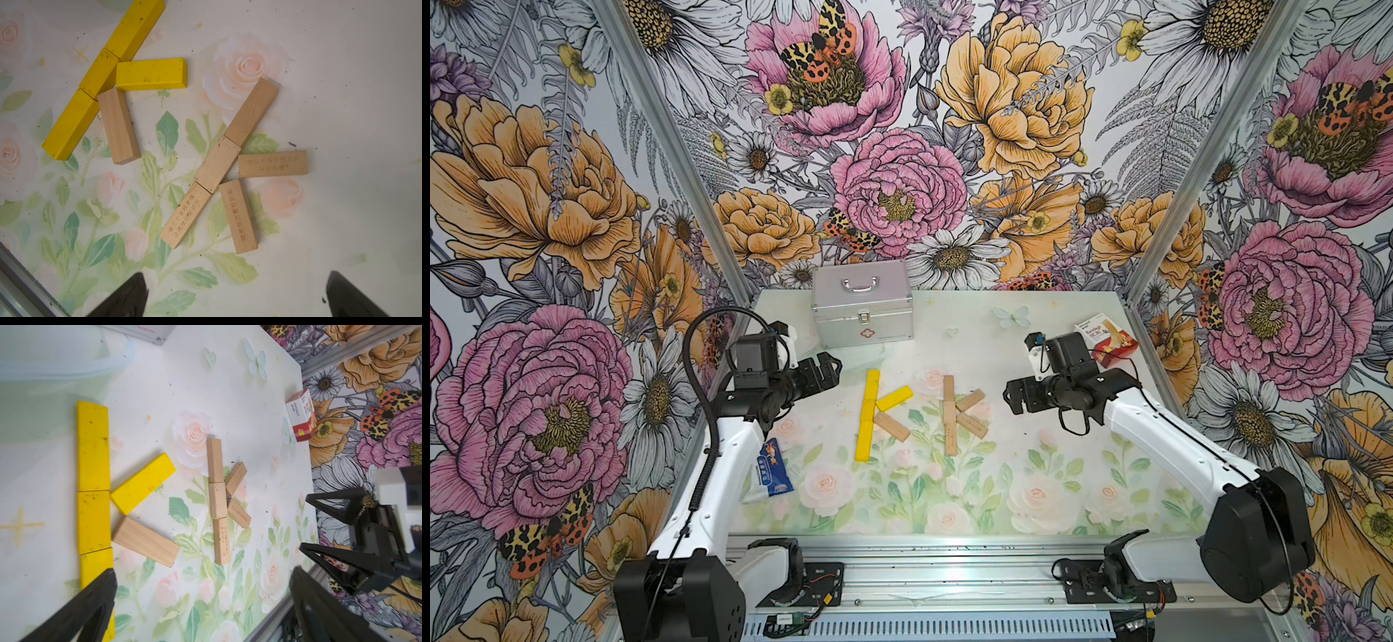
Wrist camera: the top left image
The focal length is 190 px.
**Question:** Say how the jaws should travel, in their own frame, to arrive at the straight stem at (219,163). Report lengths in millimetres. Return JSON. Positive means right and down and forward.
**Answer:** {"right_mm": -20, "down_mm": -1, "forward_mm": 134}

